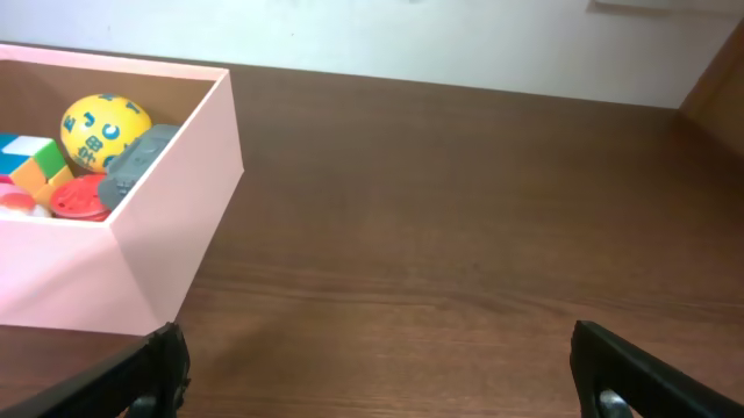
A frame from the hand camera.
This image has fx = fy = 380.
Query: how much left or right till im lined up with the colourful puzzle cube at (35, 168)
[cm] Digits only. Count left as positive.
Result: +25.5
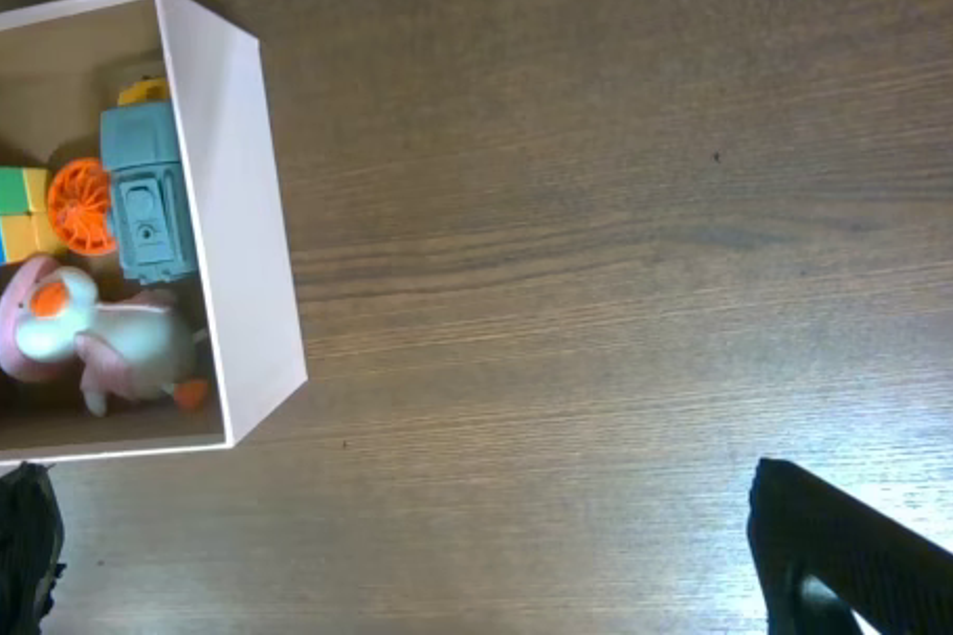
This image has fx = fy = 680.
Query: how much left or right till im lined up with the orange disc at (78, 191)
[cm] Digits only. Count left as positive.
Result: +16.4
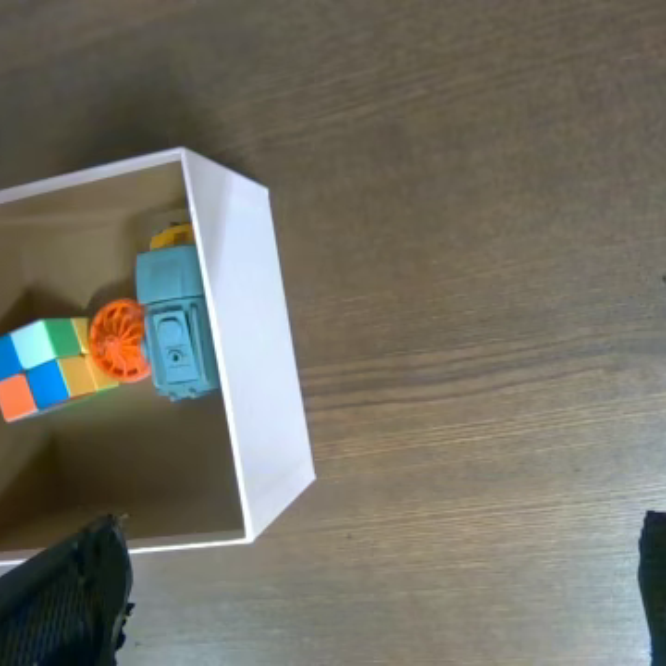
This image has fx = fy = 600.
Query: how much left or right till im lined up with the orange disc at (117, 326)
[cm] Digits only. Count left as positive.
Result: +15.6
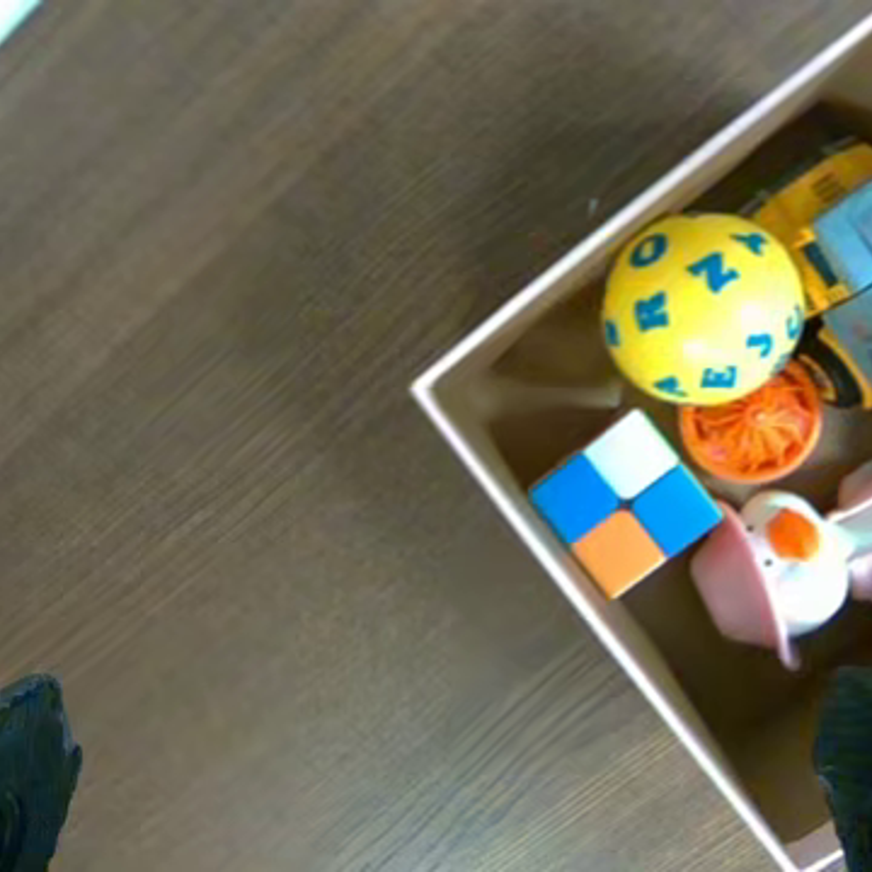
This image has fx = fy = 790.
Query: how much left or right till im lined up with the colourful cube at (626, 505)
[cm] Digits only. Count left as positive.
Result: -6.2
